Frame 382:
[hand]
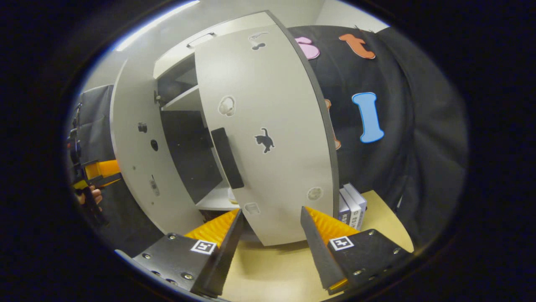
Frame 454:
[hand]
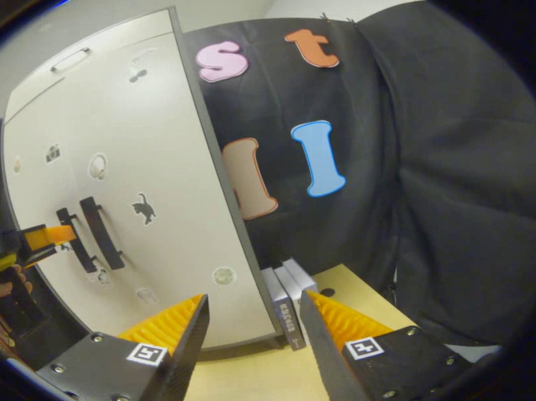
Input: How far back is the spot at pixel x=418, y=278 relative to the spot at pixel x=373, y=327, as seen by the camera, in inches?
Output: 22.4 in.
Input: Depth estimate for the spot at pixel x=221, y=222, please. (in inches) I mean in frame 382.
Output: 4.1 in.
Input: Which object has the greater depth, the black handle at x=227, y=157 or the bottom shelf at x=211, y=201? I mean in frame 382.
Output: The bottom shelf.
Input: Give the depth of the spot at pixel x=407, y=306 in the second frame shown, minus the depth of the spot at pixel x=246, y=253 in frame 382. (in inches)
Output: 9.8 in.
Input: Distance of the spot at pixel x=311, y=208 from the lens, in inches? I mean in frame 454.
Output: 28.6 in.
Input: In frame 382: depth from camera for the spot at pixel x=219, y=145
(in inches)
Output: 10.4 in.
